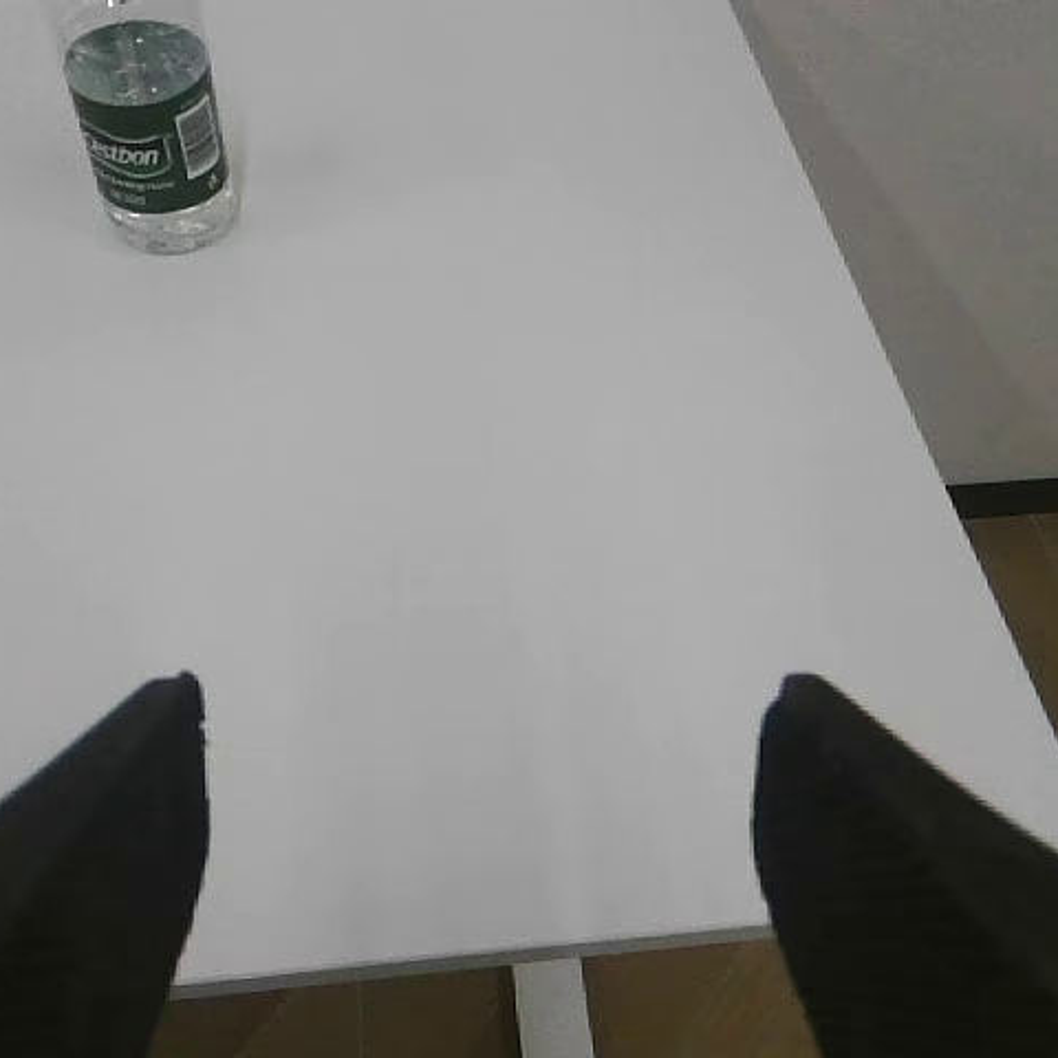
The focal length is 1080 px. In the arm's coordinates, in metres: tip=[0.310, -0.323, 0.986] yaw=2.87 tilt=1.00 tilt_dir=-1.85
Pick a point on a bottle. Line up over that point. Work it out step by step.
Bottle: pixel (135, 60)
Going straight down, the gripper lands at: (448, 1004)
Offset right in the picture ≈ -0.120 m
Offset up in the picture ≈ 0.319 m
Picture right, in the arm's axes = (cos(yaw), sin(yaw)) = (cos(2.87), sin(2.87)) = (-0.963, 0.268)
Picture up, in the arm's axes = (-sin(yaw), cos(yaw)) = (-0.268, -0.963)
Move = offset right × picture right + offset up × picture up = -0.120 × (-0.963, 0.268) + 0.319 × (-0.268, -0.963) = (0.030, -0.339) m
Goal = tip + move = (0.310, -0.323) + (0.030, -0.339) = (0.340, -0.662) m
Distance to move = √(0.030² + (-0.339)²) = 0.340 m
Lined up before the move (within 0.02 m)? 0.340 ≥ 0.02, so no
